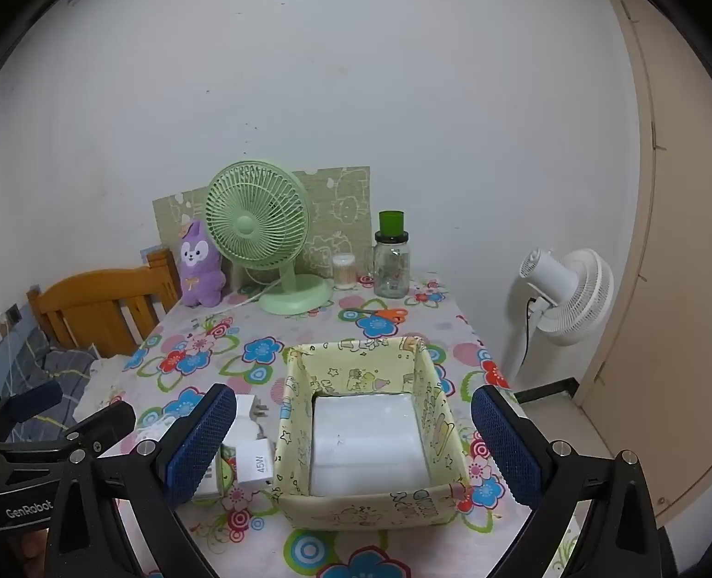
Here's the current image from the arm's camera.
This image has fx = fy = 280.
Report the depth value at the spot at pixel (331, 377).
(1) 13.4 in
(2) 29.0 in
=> (1) 13.4 in
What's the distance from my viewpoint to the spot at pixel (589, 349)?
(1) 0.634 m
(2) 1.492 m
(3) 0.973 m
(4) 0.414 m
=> (3) 0.973 m
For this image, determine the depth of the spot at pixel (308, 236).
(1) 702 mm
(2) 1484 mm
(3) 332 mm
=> (1) 702 mm
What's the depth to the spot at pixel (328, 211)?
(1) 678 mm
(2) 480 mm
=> (1) 678 mm
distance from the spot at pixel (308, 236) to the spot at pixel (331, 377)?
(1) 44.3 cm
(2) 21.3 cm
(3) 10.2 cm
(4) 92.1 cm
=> (1) 44.3 cm
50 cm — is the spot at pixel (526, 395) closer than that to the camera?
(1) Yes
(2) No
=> (2) No
